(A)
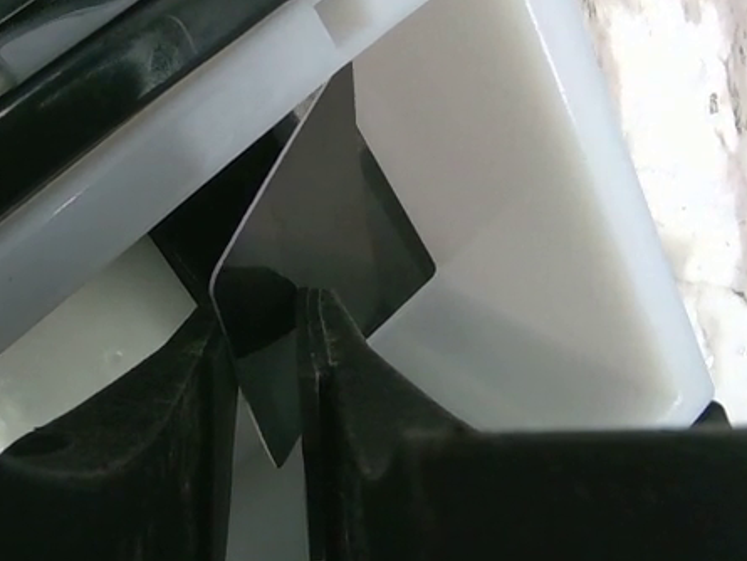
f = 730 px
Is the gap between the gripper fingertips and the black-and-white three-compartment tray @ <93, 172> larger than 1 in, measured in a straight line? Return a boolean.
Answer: true
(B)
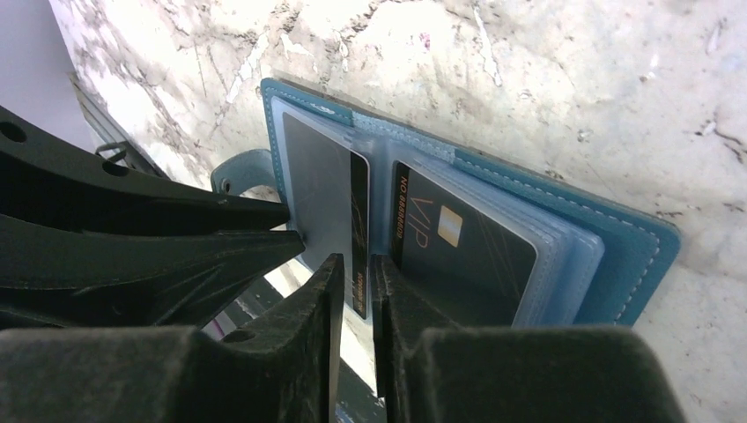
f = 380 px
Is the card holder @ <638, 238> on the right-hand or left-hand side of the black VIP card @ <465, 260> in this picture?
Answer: right
